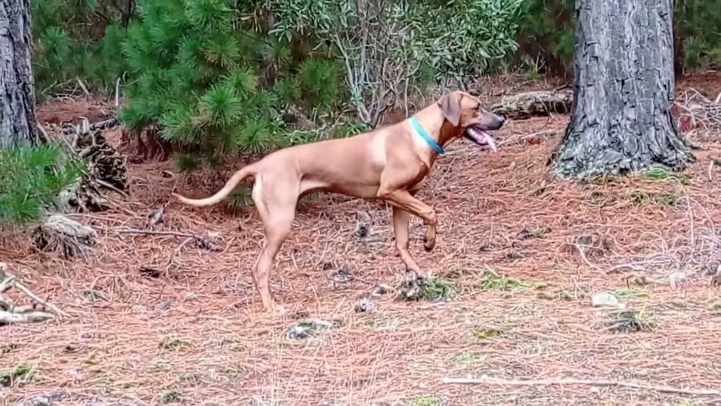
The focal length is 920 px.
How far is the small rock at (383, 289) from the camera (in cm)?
480.1
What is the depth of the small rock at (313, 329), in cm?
407.4
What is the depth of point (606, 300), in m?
4.277
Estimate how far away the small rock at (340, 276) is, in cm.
542.2
